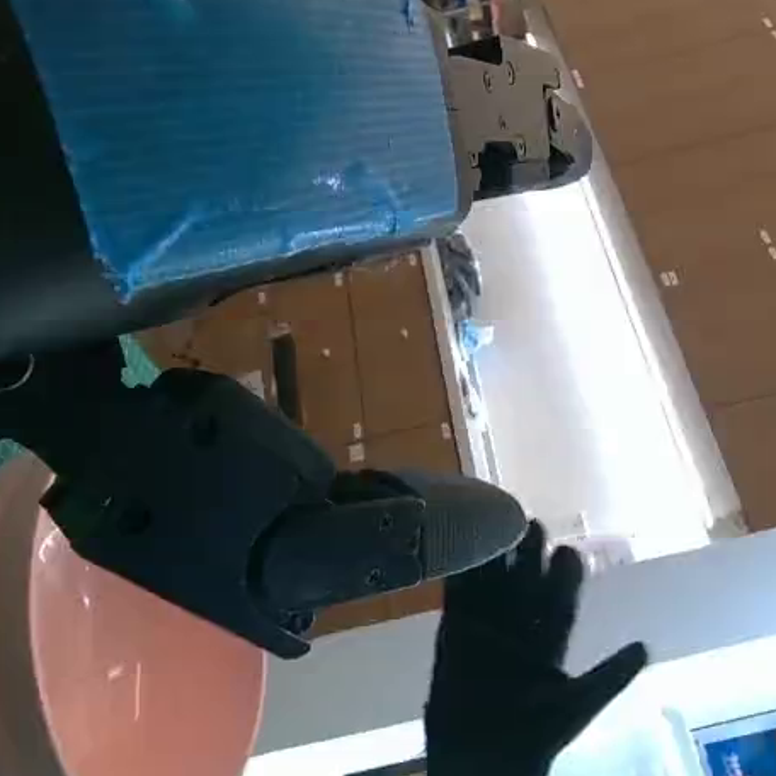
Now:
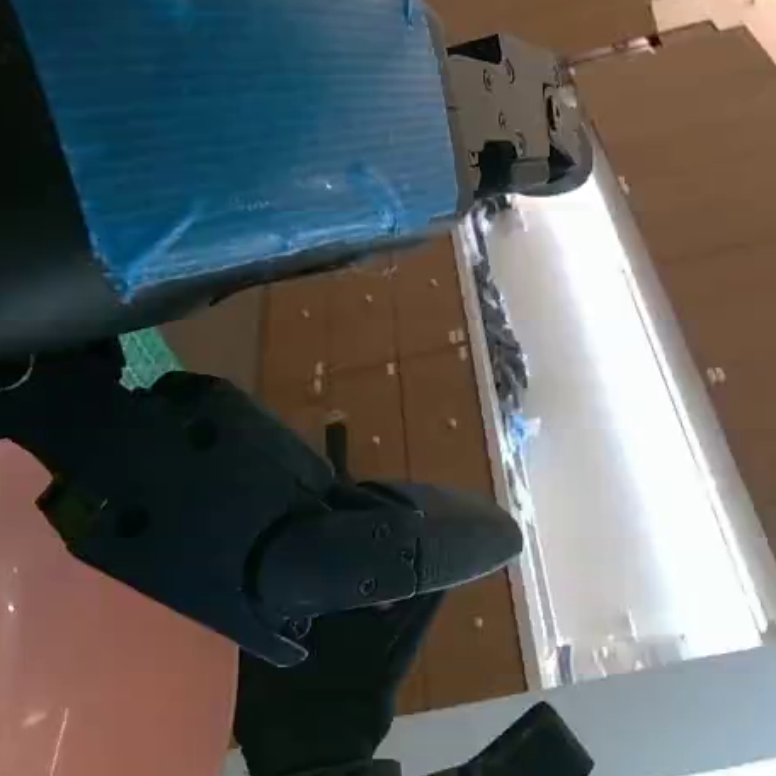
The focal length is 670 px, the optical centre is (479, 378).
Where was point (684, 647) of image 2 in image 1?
[635, 545]
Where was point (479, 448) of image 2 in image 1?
[431, 359]
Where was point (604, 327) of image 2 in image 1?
[558, 231]
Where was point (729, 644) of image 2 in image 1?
[680, 543]
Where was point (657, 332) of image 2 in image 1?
[611, 236]
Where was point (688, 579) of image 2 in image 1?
[639, 480]
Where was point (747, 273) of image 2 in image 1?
[703, 173]
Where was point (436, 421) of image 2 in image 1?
[387, 331]
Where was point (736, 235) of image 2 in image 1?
[692, 133]
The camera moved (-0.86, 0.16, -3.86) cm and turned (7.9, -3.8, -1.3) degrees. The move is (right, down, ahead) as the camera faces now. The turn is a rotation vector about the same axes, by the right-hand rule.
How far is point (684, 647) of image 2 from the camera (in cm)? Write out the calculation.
Match in image 1: (635, 545)
Lens distortion: small
Without the rotation = (635, 545) rotated by (-7.9, 3.8, 1.3) degrees = (686, 656)
Disparity in y = 656 - 647 = 9 px, too small to triangulate
Depth: about 176.8 cm
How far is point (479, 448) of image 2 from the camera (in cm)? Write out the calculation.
Match in image 1: (431, 359)
Lens distortion: small
Without the rotation = (431, 359) rotated by (-7.9, 3.8, 1.3) degrees = (475, 451)
Disparity in x = 475 - 479 = -4 px, too small to triangulate
Depth: about 203.0 cm
